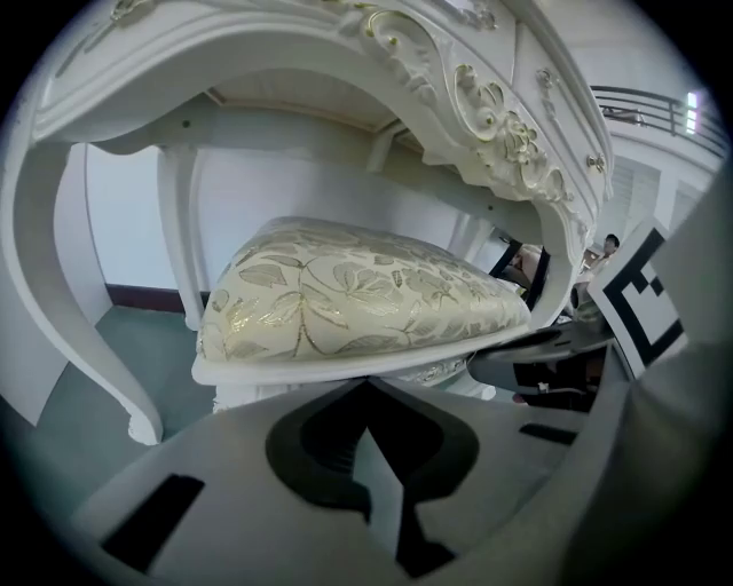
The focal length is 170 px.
Prompt: Which is closer to the camera if you compare point (x=422, y=410) and point (x=512, y=261)?
Response: point (x=422, y=410)

Prompt: Estimate the distance from the camera to point (x=501, y=272).
Response: about 540 millimetres

Prompt: Please report the distance between the lens and point (x=475, y=247).
Response: about 542 millimetres

Prompt: distance camera point (x=522, y=263)
Response: about 479 millimetres

Prompt: Which is at less depth: point (x=456, y=430) or point (x=498, y=262)?
Response: point (x=456, y=430)

